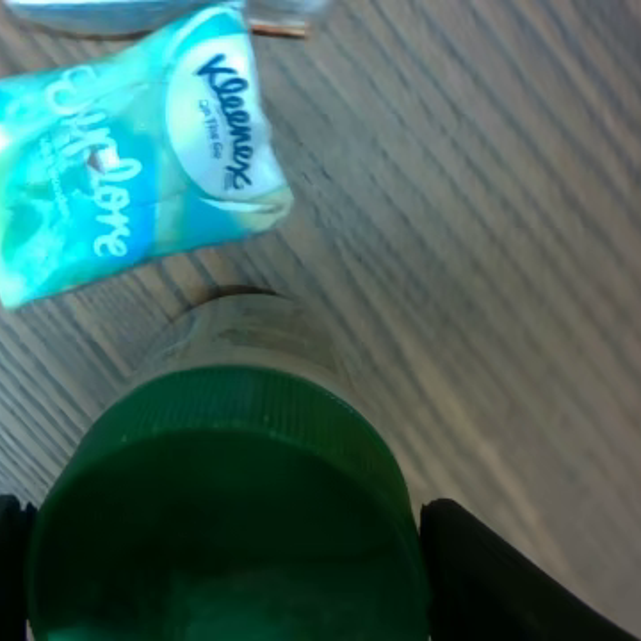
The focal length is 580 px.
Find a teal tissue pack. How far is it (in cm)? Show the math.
Pixel: (111, 162)
Endpoints: (85, 65), (146, 259)
Size in the image = sqrt((146 - 85)**2 + (259 - 65)**2) = 203 px
True size ~ 4.3 cm
Depth = focal length * true size / size in the image = 580 * 4.3 / 203 = 12.3 cm
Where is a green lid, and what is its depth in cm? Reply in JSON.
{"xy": [225, 531], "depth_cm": 8.0}
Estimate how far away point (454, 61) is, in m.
0.159
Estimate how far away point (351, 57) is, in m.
0.156
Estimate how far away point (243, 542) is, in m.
0.080
